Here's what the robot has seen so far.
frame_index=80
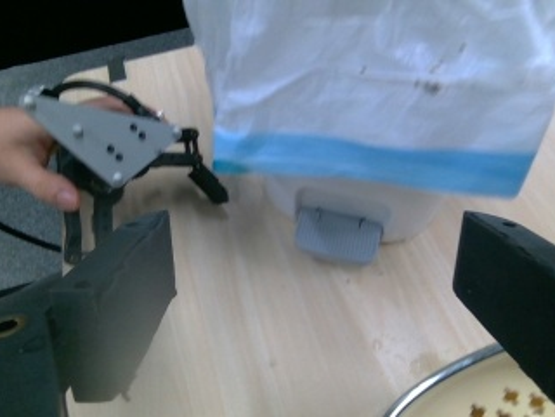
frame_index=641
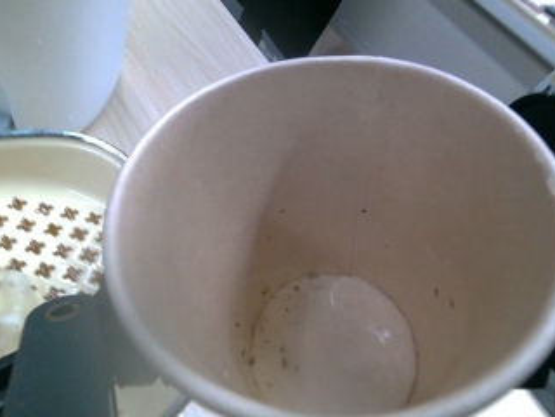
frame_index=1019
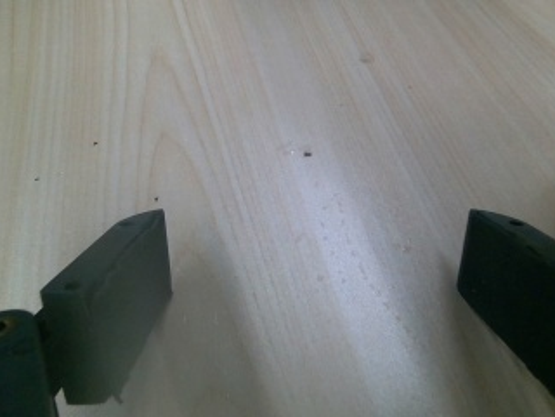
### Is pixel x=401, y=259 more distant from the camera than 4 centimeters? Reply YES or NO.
YES

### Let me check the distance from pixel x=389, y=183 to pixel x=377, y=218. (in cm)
1.3 centimeters

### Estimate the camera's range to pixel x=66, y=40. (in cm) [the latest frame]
15.4 centimeters

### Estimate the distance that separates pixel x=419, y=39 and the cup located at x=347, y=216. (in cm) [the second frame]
159.5 centimeters

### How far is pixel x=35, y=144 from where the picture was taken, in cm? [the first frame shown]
27.5 centimeters

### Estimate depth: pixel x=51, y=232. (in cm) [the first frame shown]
113.3 centimeters

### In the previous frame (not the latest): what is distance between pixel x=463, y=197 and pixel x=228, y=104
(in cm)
6.6 centimeters

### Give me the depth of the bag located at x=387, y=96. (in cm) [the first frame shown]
15.5 centimeters

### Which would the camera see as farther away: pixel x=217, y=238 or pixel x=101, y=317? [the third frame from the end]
pixel x=217, y=238

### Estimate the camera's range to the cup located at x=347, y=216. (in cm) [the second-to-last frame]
15.3 centimeters

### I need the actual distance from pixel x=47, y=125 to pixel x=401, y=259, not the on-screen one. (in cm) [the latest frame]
12.6 centimeters

